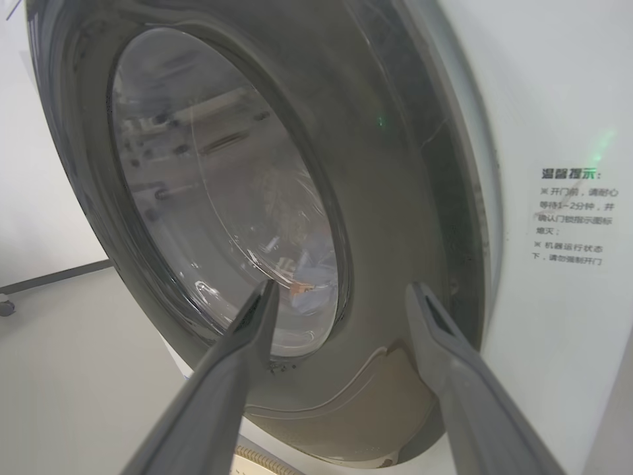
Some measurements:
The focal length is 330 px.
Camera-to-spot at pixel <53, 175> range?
Around 1.33m
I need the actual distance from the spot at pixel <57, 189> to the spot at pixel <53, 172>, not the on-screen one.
Around 0.07m
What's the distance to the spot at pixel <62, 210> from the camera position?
Around 1.40m
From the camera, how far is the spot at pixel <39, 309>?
Around 1.30m
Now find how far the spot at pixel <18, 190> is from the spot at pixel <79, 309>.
Around 0.58m
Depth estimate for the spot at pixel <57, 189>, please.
Around 1.35m
